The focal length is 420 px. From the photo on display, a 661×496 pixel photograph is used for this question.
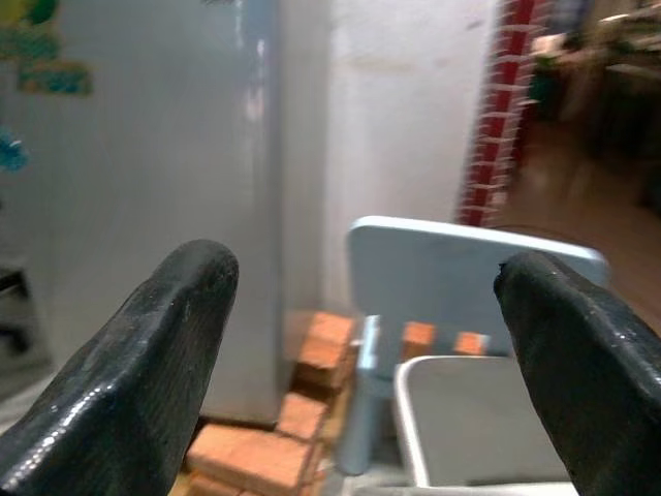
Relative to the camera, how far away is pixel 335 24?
82.3 centimetres

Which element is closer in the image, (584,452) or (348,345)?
(584,452)

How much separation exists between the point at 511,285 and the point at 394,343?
0.685m

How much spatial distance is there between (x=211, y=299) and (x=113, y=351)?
0.082ft

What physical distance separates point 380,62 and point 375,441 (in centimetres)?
82.7

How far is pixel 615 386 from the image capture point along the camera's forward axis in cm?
6.2

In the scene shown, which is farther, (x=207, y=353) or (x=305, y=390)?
(x=305, y=390)

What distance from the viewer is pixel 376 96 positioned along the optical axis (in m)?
0.867

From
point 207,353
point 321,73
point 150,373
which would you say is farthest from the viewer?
point 321,73

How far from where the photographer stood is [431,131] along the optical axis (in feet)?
2.848

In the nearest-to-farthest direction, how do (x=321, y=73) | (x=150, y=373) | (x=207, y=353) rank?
(x=150, y=373), (x=207, y=353), (x=321, y=73)

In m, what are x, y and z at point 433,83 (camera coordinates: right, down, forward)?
(0.215, -0.322, 0.826)

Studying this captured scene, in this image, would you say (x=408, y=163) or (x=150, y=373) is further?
(x=408, y=163)

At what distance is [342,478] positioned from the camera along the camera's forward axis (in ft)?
2.943

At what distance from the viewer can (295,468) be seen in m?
0.728

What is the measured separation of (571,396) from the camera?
72mm

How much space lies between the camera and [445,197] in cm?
92.1

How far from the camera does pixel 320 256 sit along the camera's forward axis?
3.307 ft

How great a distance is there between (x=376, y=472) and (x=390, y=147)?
72.6 centimetres

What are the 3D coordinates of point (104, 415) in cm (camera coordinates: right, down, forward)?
(-3.0, 2.3, 5.4)

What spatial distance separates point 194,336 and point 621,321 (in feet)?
0.240

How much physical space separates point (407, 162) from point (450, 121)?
4.92 inches

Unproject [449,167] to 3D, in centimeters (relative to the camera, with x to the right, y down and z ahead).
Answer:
(26.7, -16.2, 89.1)
